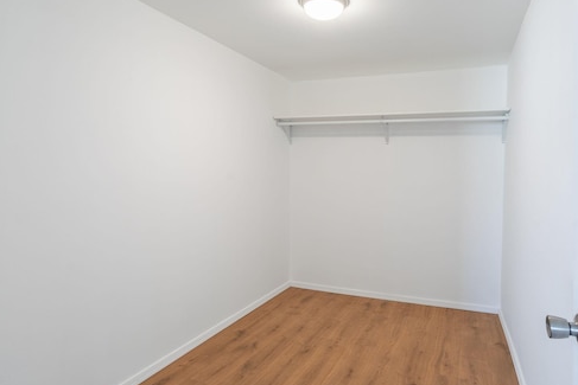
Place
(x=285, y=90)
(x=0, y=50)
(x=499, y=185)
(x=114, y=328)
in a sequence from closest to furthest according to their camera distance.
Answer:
(x=0, y=50) → (x=114, y=328) → (x=499, y=185) → (x=285, y=90)

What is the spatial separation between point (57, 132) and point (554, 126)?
2.42 meters

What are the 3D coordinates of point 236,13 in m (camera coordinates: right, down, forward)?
(-0.35, -1.24, 2.52)

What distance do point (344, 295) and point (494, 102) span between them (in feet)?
8.49

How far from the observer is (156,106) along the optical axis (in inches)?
100

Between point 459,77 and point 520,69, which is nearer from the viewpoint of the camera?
point 520,69

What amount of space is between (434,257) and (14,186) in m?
3.51

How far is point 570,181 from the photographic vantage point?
133cm

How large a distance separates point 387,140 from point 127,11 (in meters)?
2.69

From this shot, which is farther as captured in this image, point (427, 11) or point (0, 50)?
point (427, 11)

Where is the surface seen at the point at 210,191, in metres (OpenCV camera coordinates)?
(-0.65, -0.01, 3.10)

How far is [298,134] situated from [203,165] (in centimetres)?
164

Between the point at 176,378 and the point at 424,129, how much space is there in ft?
10.3

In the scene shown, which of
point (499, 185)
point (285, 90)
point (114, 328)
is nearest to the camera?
point (114, 328)

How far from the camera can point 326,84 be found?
14.0 ft

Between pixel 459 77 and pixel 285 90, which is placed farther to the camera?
pixel 285 90

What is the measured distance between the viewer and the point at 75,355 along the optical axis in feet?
6.84

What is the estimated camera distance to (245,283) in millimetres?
3598

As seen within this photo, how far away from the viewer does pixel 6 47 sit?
1728mm

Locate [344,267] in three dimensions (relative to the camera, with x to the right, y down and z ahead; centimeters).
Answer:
(65, 86, 421)

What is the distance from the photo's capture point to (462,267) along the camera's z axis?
12.0ft

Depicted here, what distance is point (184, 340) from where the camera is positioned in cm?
287

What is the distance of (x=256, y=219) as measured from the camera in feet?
12.4
